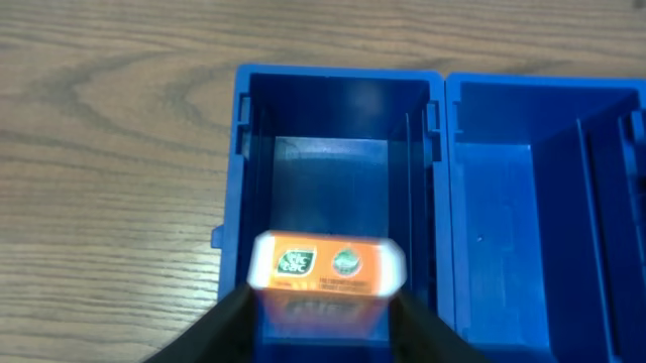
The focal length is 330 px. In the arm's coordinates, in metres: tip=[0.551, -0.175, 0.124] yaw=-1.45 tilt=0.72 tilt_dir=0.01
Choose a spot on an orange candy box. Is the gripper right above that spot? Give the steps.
Orange candy box: pixel (328, 264)
Going straight down, the gripper lands at: (316, 303)
Offset right in the picture ≈ 0.002 m
Offset up in the picture ≈ 0.011 m
Picture right, in the arm's axes = (cos(yaw), sin(yaw)) = (cos(-1.45), sin(-1.45)) = (0.121, -0.993)
Picture up, in the arm's axes = (-sin(yaw), cos(yaw)) = (0.993, 0.121)
Move = offset right × picture right + offset up × picture up = 0.002 × (0.121, -0.993) + 0.011 × (0.993, 0.121) = (0.011, -0.001) m
Target = tip + move = (0.551, -0.175) + (0.011, -0.001) = (0.562, -0.176) m
Distance to move = √(0.011² + (-0.001)²) = 0.011 m
Lined up (within 0.02 m)? 0.011 < 0.02, so yes
